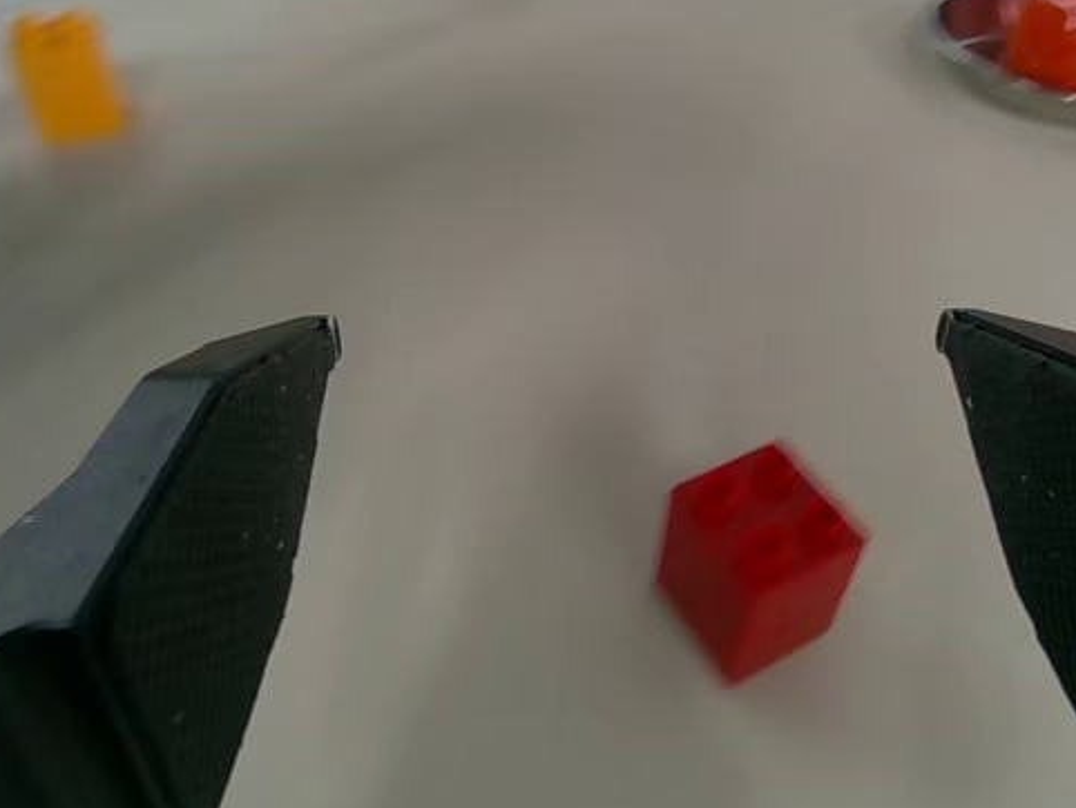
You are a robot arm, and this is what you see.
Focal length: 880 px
Prompt: Range to the red cube? Report lengths in meters. No need to be exact.
Response: 0.18 m.

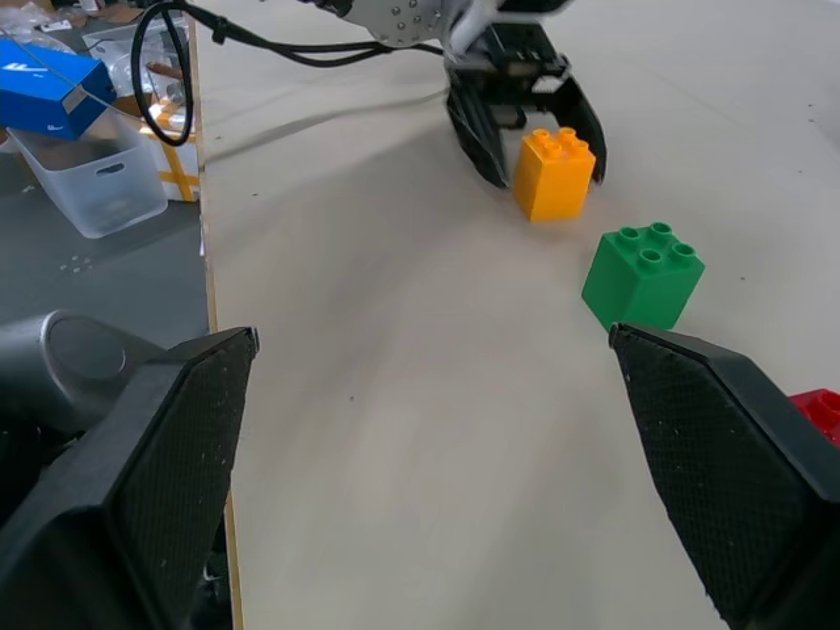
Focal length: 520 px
Prompt: Range to the orange block? Report lengths in meters. No need to be exact.
Response: 0.26 m.

